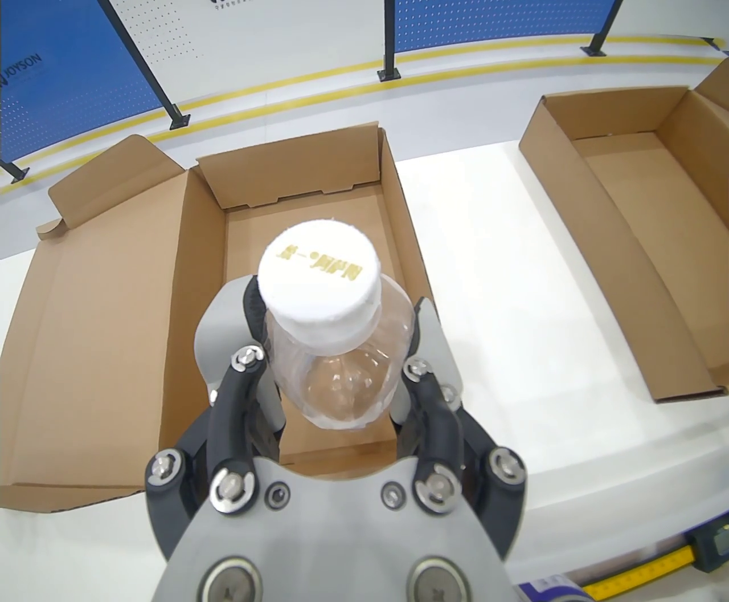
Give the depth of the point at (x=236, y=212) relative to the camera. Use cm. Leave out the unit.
34.4

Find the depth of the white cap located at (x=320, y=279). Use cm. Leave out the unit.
8.2

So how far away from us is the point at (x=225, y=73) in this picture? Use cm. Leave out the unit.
169.1

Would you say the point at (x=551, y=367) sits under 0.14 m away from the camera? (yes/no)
no

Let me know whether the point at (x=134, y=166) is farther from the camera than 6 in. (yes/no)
yes

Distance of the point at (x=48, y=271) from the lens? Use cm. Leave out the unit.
31.6

